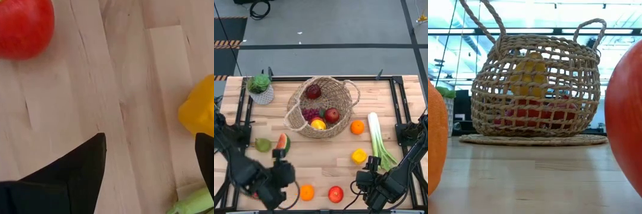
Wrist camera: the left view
> Gripper needs to face the apple located at (3, 23). What's the shift across and up/down? (in inches) A rough figure will do. Tell me briefly.
It needs 4in left and 2in up.
> Along the direction of approach, how far does the apple located at (3, 23) lie ahead of the tips? (in inches) A rough figure will do. Tell me briefly.
Roughly 2in ahead of the tips.
